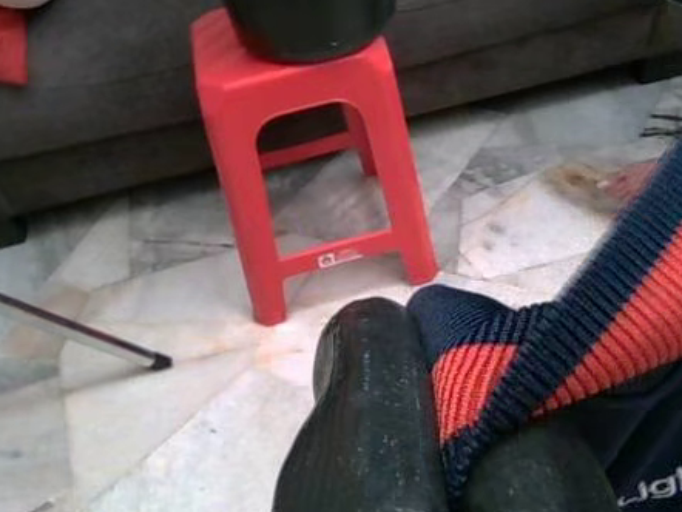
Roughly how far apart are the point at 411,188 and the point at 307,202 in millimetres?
341

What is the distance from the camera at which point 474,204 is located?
120.6cm

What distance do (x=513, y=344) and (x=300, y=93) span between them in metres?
0.839

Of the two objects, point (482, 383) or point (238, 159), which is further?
point (238, 159)

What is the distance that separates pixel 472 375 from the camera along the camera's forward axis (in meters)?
0.064

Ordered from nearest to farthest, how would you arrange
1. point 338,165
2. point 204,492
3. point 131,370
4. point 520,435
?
1. point 520,435
2. point 204,492
3. point 131,370
4. point 338,165

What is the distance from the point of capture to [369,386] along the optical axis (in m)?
0.064

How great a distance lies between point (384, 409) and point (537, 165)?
1279 mm

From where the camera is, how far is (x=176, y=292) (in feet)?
3.763

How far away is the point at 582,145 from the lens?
1285 mm

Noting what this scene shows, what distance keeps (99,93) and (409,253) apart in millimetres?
586

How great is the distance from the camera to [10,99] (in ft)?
3.485

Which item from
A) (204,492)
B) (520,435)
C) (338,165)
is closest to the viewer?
(520,435)

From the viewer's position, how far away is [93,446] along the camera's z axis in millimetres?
944

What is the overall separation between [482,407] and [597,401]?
16 mm

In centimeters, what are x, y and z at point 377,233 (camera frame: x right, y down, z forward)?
(5.9, -3.4, 101.0)

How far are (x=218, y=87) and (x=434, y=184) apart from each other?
54.1cm

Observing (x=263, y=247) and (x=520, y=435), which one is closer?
(x=520, y=435)

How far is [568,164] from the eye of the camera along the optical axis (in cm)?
125.2

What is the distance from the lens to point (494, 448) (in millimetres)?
58

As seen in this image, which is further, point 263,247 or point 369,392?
point 263,247

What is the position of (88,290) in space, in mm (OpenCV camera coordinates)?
(-464, 66, 1179)

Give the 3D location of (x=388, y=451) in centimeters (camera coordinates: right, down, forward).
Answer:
(0.4, 1.8, 5.7)
